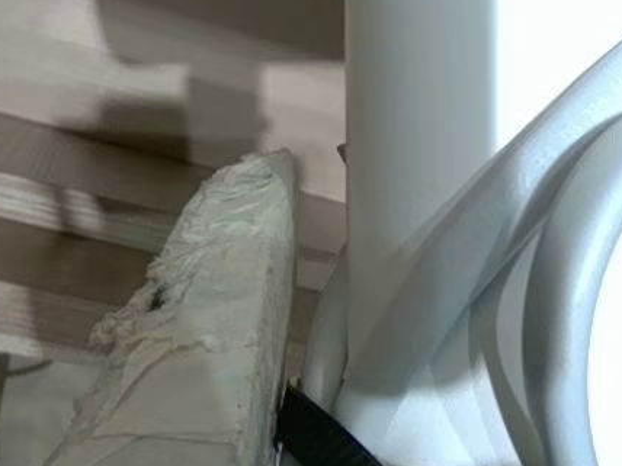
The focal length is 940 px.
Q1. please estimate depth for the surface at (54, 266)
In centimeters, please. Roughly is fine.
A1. 35 centimeters

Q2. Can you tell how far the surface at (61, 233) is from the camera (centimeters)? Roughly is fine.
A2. 38 centimeters

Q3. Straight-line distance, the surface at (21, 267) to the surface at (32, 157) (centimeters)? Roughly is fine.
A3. 10 centimeters

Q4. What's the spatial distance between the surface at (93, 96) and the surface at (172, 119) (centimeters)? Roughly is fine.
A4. 4 centimeters

